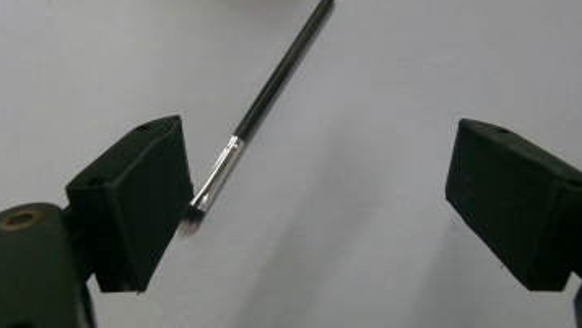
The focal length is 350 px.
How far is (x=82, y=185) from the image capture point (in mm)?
71

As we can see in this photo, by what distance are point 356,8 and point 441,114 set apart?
0.080 m

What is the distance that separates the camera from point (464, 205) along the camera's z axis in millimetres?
100

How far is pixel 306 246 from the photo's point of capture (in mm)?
164

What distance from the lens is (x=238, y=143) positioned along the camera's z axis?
0.186 metres

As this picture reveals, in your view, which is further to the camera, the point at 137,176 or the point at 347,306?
the point at 347,306

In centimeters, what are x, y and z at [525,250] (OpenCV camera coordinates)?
(5.3, 2.0, 7.7)

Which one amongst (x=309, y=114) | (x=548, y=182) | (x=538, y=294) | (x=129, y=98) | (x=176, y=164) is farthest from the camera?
(x=129, y=98)

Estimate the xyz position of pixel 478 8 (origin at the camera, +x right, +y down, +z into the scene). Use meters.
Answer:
(0.104, -0.086, 0.193)

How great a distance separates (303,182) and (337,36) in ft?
0.286

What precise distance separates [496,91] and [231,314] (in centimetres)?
16.8

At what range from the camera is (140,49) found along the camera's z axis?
217mm

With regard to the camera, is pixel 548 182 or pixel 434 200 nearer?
pixel 548 182

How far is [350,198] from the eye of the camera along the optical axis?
0.551ft

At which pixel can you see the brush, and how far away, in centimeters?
[259,116], 18.7 centimeters

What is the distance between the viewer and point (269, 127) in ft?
0.614

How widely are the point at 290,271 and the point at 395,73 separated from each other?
0.378 feet

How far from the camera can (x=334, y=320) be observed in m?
0.151
